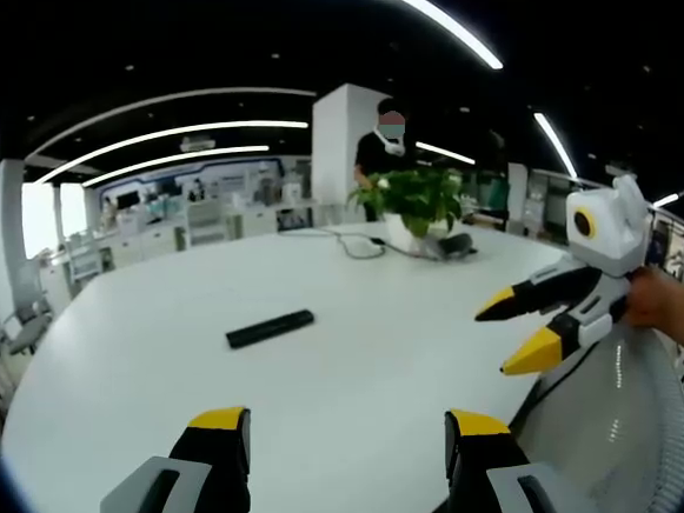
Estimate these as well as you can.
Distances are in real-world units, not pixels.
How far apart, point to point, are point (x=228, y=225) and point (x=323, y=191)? 1464 mm
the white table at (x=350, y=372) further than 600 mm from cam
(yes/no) no
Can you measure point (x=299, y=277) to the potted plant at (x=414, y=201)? 401 mm
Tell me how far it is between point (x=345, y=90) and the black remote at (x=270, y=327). 3339 mm
